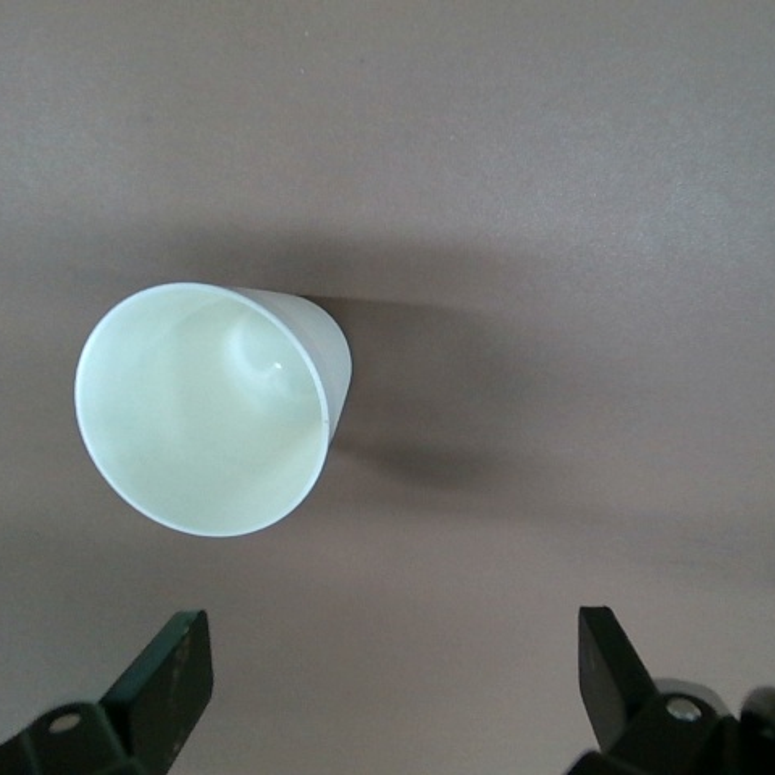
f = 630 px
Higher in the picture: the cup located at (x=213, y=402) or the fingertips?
The cup located at (x=213, y=402)
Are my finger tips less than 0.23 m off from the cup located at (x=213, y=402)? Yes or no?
Yes
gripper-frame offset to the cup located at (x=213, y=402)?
Left 0.073 m, up 0.046 m and forward 0.081 m
